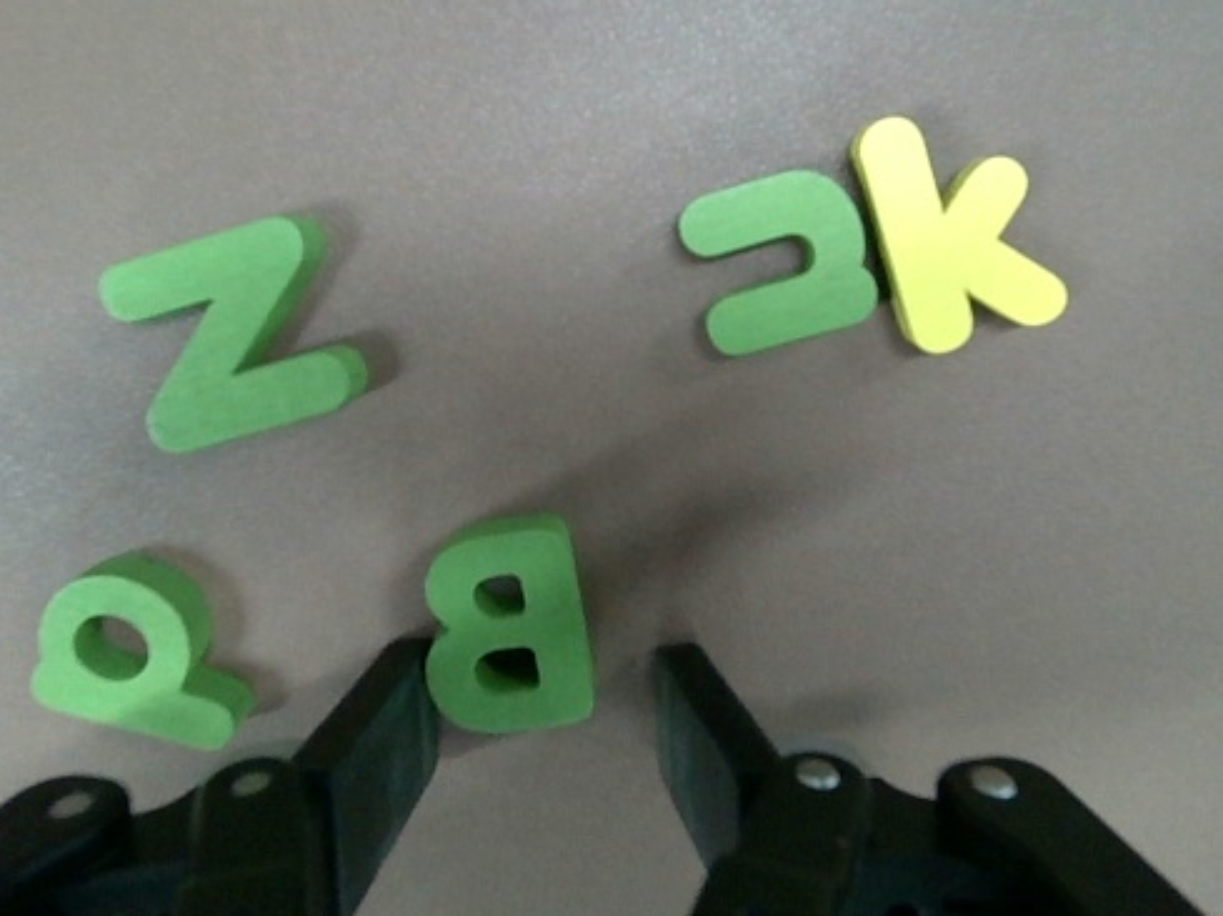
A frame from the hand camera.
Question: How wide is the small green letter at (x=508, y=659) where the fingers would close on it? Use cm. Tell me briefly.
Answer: The span of the small green letter at (x=508, y=659) from edge to edge is 2.2 cm.

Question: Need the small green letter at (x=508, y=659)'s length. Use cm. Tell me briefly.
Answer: The actual length of the small green letter at (x=508, y=659) is close to 3.2 cm.

